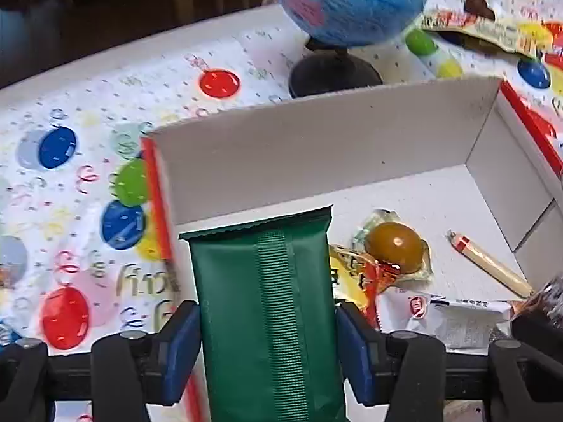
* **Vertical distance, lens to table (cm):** 32.1
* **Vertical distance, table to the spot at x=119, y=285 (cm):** 0.0
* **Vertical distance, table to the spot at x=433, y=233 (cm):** 0.0
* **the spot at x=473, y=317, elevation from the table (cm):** 4.4
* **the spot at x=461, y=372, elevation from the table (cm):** 22.5
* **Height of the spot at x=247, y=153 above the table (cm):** 6.4
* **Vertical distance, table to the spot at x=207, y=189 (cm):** 3.4
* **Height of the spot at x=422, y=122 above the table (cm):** 6.2
